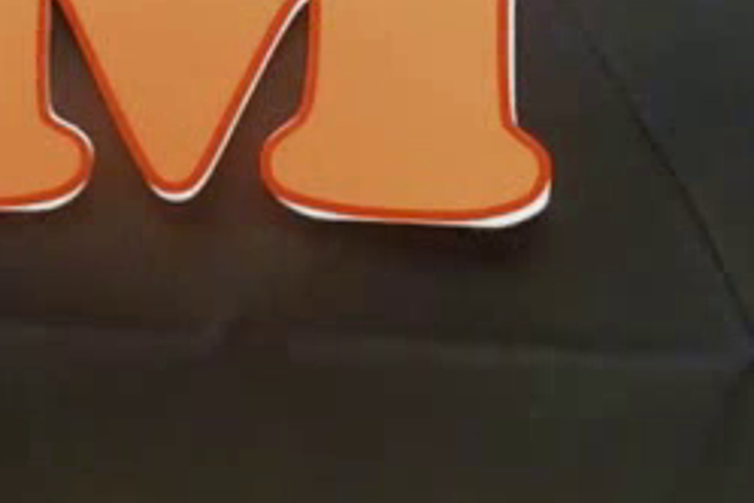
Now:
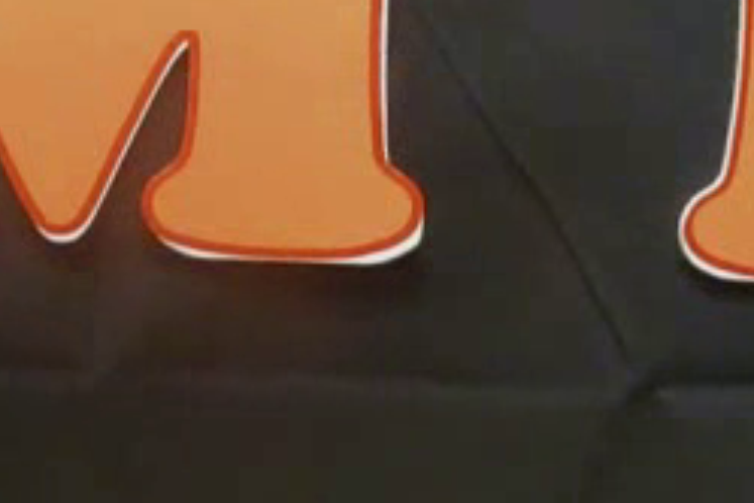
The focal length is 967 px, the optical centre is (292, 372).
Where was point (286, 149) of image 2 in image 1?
[408, 108]
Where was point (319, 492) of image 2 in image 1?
[435, 460]
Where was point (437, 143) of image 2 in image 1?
[565, 105]
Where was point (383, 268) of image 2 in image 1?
[506, 231]
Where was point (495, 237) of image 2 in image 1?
[620, 203]
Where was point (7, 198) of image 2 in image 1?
[118, 154]
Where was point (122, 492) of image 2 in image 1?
[234, 457]
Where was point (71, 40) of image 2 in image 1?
out of view
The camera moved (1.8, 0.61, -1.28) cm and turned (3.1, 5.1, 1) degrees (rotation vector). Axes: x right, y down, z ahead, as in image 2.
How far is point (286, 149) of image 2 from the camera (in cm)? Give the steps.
Match in image 1: (408, 108)
Lens distortion: too large to triangulate
Depth by eye ≈ 48.9 cm
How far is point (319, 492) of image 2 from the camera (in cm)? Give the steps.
Match in image 1: (435, 460)
Lens distortion: too large to triangulate
Depth by eye ≈ 55.1 cm
